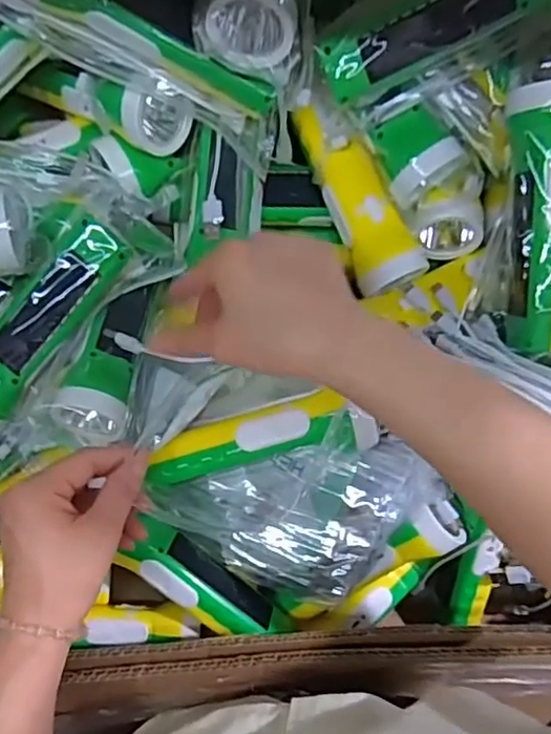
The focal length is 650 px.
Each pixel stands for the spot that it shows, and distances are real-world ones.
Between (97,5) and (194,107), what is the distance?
86 millimetres

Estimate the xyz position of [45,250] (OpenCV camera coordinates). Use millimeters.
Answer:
(-153, -74, 443)

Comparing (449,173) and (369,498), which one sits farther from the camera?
(449,173)

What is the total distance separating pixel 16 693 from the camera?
0.983ft

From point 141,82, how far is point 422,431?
0.291m

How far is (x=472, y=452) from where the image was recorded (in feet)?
1.017

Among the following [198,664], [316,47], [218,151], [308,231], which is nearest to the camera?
[198,664]

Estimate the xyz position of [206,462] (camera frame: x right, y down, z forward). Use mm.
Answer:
(-46, 65, 420)

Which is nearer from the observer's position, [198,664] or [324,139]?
[198,664]

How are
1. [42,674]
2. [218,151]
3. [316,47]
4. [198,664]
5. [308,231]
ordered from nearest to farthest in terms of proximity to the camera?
[42,674]
[198,664]
[316,47]
[218,151]
[308,231]

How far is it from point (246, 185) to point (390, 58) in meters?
0.121

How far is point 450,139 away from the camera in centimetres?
45.9

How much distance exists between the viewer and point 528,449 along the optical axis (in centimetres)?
29.8

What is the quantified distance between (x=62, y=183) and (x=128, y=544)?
249 millimetres

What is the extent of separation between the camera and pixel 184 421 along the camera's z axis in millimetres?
409

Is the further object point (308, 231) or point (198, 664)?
point (308, 231)

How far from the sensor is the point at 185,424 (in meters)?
0.409

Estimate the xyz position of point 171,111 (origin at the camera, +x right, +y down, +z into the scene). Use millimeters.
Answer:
(-72, -172, 477)

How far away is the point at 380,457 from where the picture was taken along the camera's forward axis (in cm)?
44.0

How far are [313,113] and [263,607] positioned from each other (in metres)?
0.360

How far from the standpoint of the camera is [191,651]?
0.403 metres

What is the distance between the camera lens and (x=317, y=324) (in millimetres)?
332

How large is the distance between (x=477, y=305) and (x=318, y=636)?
0.890ft
